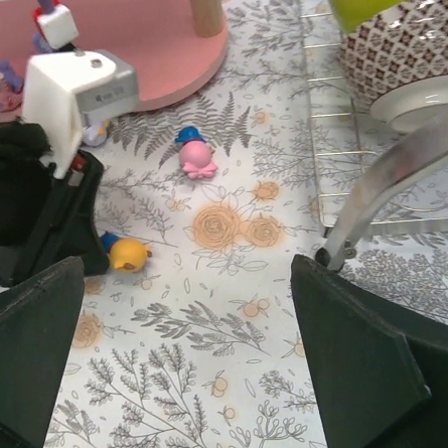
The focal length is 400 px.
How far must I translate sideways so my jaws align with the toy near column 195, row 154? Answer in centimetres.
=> right by 0.5 centimetres
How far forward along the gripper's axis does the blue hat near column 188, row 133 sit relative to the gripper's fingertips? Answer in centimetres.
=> 21.1 centimetres
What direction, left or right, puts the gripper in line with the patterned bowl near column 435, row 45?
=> right
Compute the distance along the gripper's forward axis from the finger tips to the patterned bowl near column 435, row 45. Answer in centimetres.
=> 15.8 centimetres
